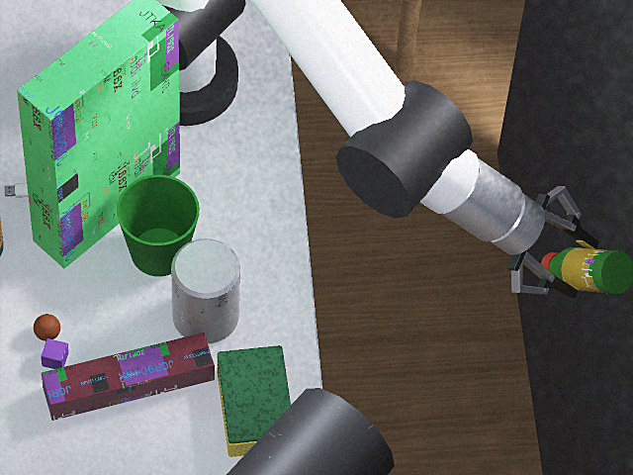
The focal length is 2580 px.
Camera-to-ball seen at (46, 327) range? Report lengths in meters. Roughly 2.8 m.
Depth reading at the spot at pixel (587, 203)? Report lengths in meters. Its depth is about 3.1 m.
How far is the spot at pixel (607, 405) from me, looking through this camera? Report lengths in meters. Depth: 3.1 m.
Which of these two is further from the camera: the can seen at (206, 289), the spot at pixel (424, 364)? The spot at pixel (424, 364) lies farther out.
Checking: how far is the bottle seen at (591, 269) from the box seen at (100, 126)? Report lengths in meters. It comes to 0.5 m.
